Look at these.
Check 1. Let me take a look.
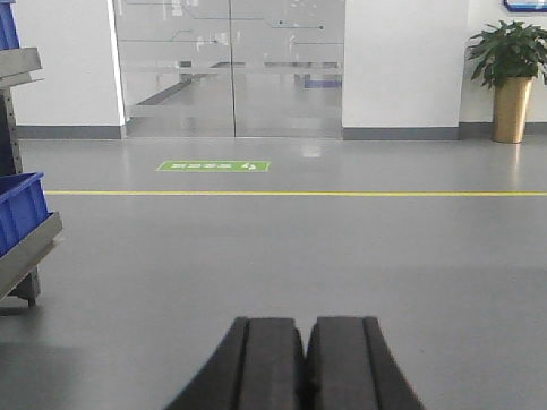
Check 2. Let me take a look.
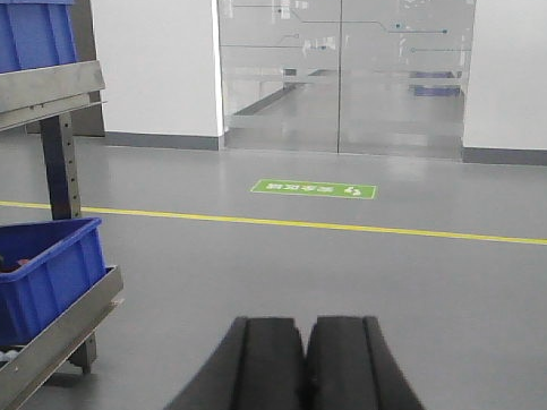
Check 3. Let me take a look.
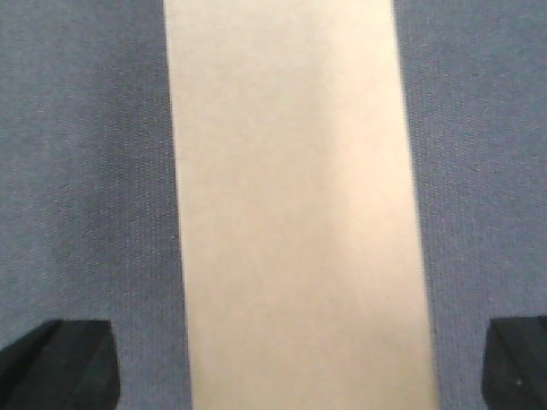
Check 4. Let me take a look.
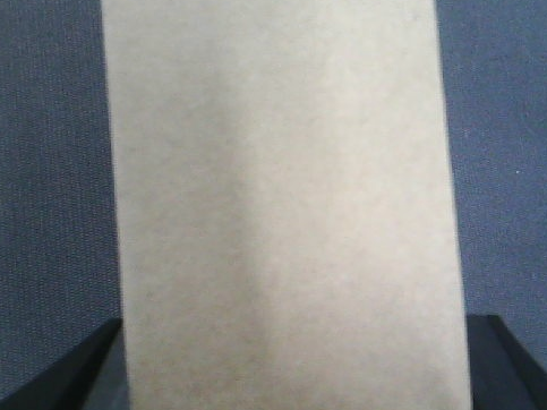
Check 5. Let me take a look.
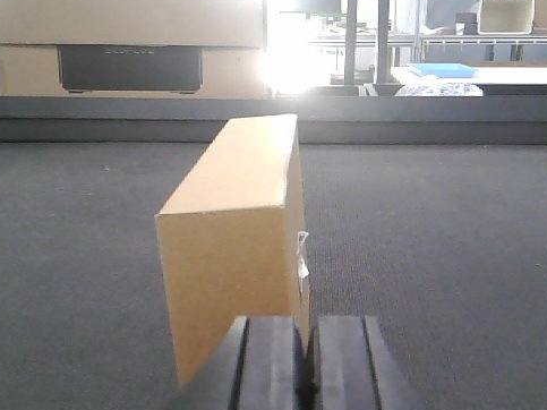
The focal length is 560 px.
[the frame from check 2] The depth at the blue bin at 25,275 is 1.2m.
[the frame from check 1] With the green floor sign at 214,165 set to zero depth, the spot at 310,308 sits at -1.8m.
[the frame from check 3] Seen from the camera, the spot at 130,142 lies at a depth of 0.3m.
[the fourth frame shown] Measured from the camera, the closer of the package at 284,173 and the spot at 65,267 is the package at 284,173.
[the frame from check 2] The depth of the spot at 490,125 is 3.7m.
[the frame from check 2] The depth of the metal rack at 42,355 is 1.2m.
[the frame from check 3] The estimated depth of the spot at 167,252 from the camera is 0.3m.
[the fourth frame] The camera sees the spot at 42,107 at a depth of 0.3m.
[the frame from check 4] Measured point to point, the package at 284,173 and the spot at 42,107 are 0.2m apart.
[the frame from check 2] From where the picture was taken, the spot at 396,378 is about 0.1m away.
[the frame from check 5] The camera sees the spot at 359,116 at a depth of 1.0m.
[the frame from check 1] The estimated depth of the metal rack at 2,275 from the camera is 1.5m.
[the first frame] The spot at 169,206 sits 3.0m from the camera.
